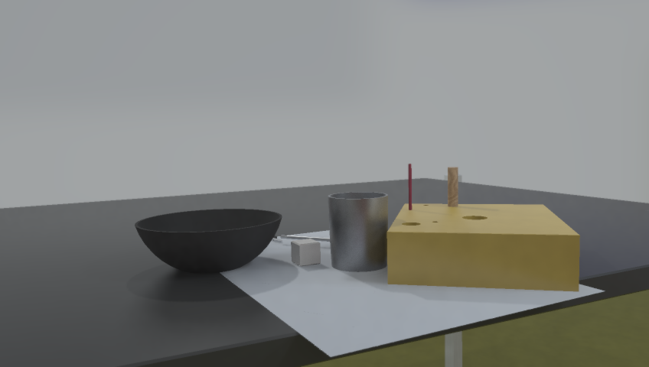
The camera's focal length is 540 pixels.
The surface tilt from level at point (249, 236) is 67 deg.
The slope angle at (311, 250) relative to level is 90 deg.
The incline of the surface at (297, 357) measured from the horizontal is 90 deg.
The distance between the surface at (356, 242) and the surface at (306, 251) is 69mm.
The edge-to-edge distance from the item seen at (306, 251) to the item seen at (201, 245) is 21mm.
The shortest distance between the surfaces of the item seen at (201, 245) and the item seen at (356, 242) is 58mm.
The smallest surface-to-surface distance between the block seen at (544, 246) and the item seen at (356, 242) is 8mm.
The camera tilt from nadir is 85 deg.
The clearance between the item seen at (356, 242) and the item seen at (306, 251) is 13mm.
